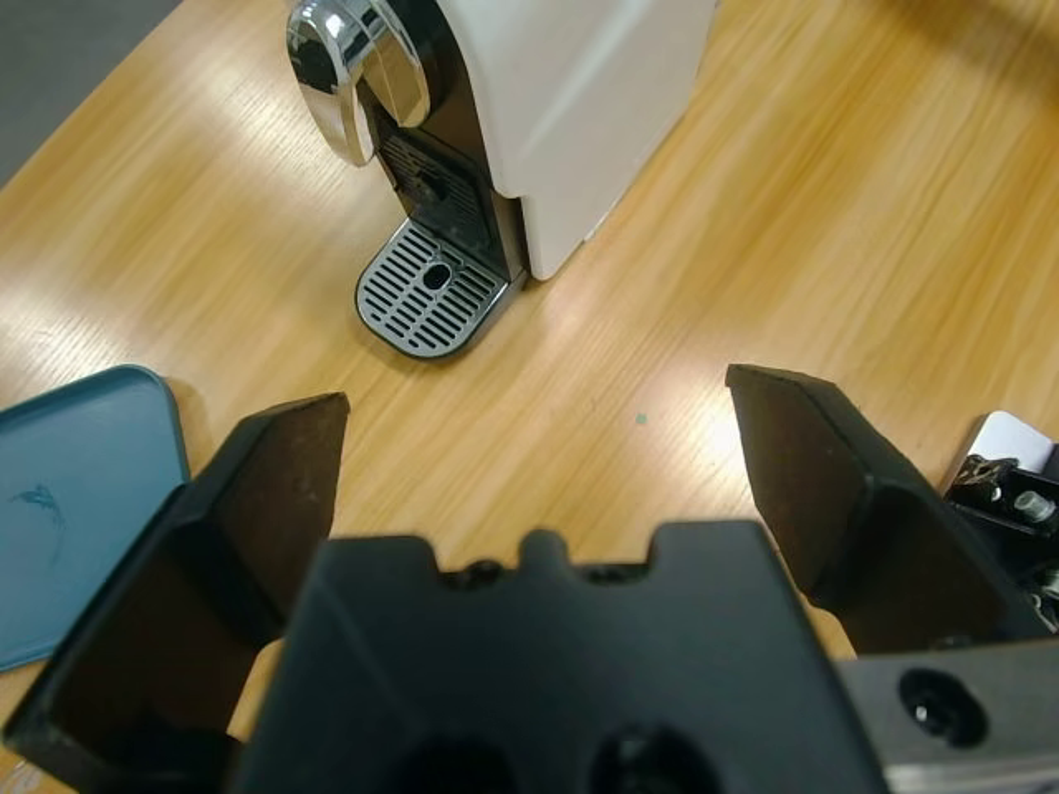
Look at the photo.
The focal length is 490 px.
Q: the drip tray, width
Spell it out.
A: Eighty-three millimetres.
